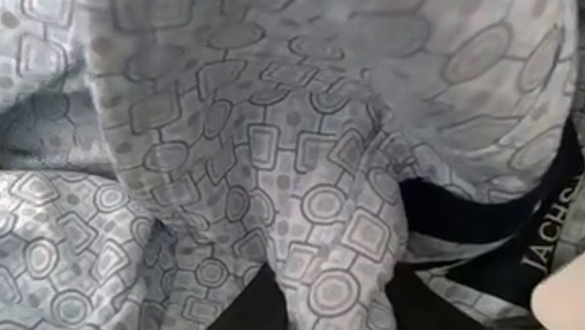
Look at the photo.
Q1. I'd like the distance from the camera to the point at (584,198). (in meters) No need to be exact.
A1. about 0.12 m

Q2. What's the z-distance of the point at (574,212) from the camera? (in meters) No need to be exact.
A2. about 0.12 m

Q3. Depth of the point at (299,233) from the viewer? (in meters) No need to be exact.
A3. about 0.09 m

Q4. quick q: the point at (296,177) under 0.2 m from the cam? (yes/no)
A4. yes

Q5. Say whether the point at (380,254) is located less than 0.12 m from the camera that shot this. (yes/no)
A5. yes

Q6. Camera distance of the point at (348,191)? (in meters) No need to be exact.
A6. about 0.09 m

Q7. Does the point at (218,193) fall at a range of less than 0.05 m from the camera? (yes/no)
A7. no

